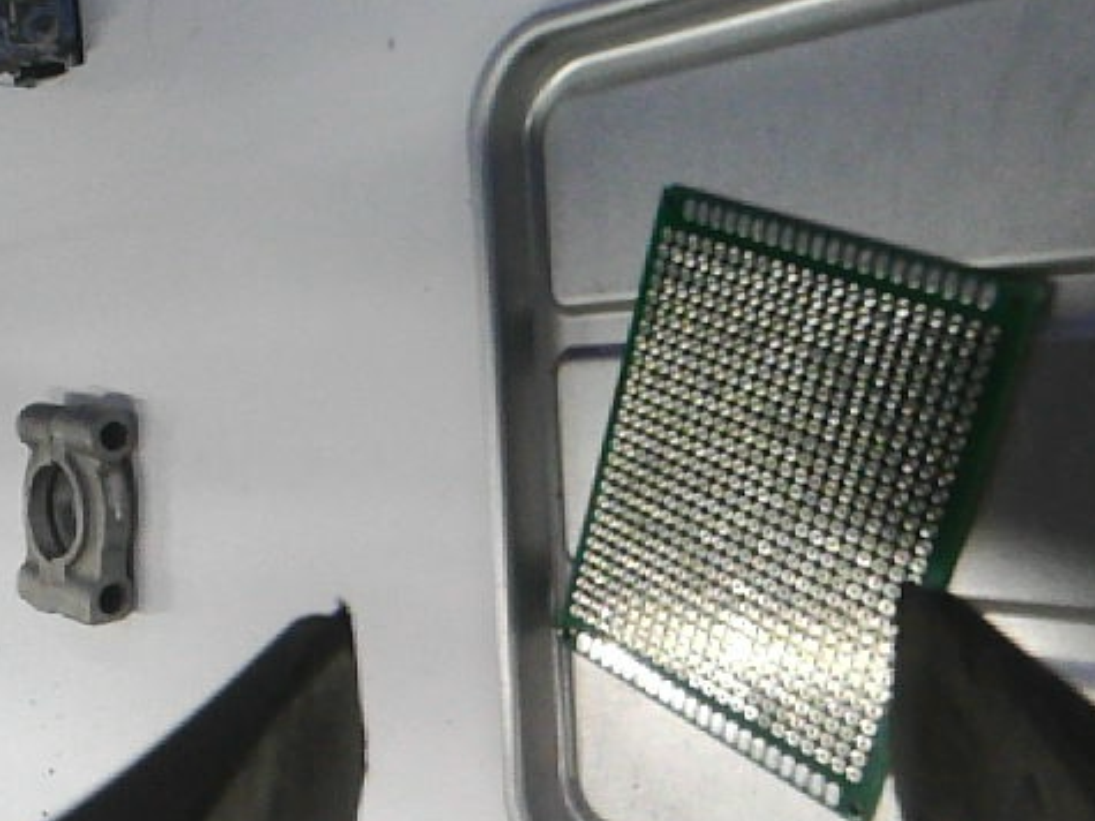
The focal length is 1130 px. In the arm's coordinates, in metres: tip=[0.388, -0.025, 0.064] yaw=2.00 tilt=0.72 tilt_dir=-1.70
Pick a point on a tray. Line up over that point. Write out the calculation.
Tray: at (1073, 68)
Where the gripper would land: (868, 596)
Gap right in the image ≈ 0.029 m
Gap up in the image ≈ 0.069 m
Image right, in the arm's axes = (cos(yaw), sin(yaw)) = (cos(2.00), sin(2.00)) = (-0.416, 0.909)
Image up, in the arm's axes = (-sin(yaw), cos(yaw)) = (-0.909, -0.416)
Move = gap right × image right + gap up × image up = 0.029 × (-0.416, 0.909) + 0.069 × (-0.909, -0.416) = (-0.075, -0.002) m
Goal = tip + move = (0.388, -0.025) + (-0.075, -0.002) = (0.313, -0.027) m
Length of the move = √((-0.075)² + (-0.002)²) = 0.075 m
Lined up before the move (within 0.02 m)? 0.075 ≥ 0.02, so no
